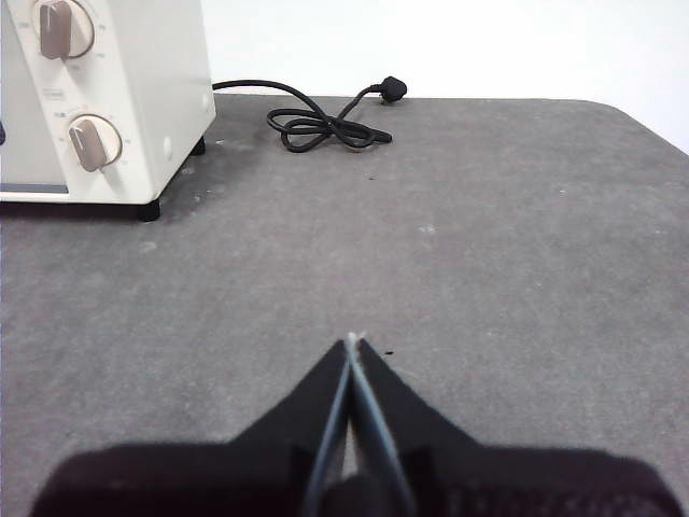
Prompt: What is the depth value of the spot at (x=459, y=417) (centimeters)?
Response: 25.5 cm

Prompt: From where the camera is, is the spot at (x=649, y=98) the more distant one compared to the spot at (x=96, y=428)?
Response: Yes

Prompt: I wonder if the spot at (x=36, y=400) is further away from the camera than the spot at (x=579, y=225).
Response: No

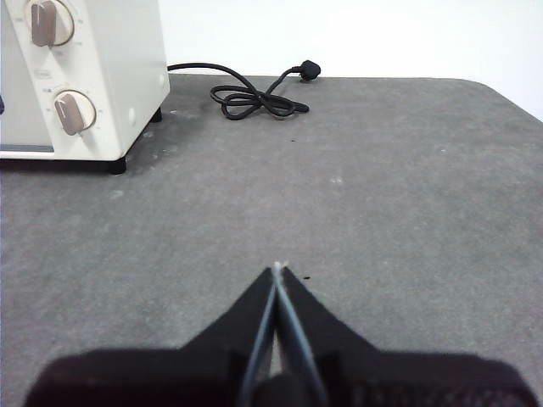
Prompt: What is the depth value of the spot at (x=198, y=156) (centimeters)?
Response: 44.8 cm

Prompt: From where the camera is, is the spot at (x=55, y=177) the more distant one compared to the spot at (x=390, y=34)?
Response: No

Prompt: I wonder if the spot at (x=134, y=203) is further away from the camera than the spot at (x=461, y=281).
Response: Yes

